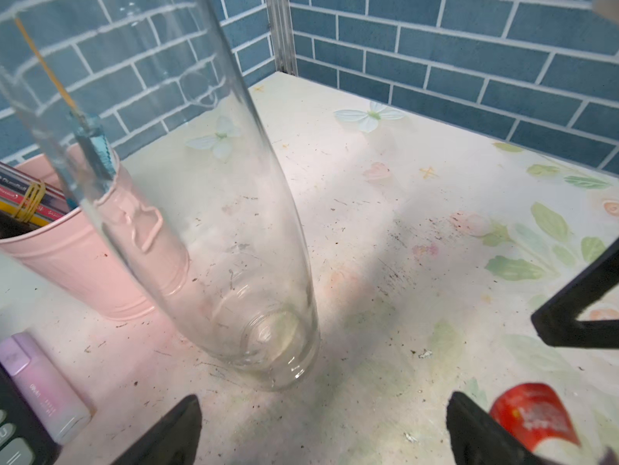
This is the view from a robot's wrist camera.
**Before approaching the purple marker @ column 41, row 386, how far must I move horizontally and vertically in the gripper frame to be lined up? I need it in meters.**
Left 0.232 meters; down 0.102 meters

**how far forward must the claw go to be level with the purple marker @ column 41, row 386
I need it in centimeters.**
Approx. 8.0 centimeters

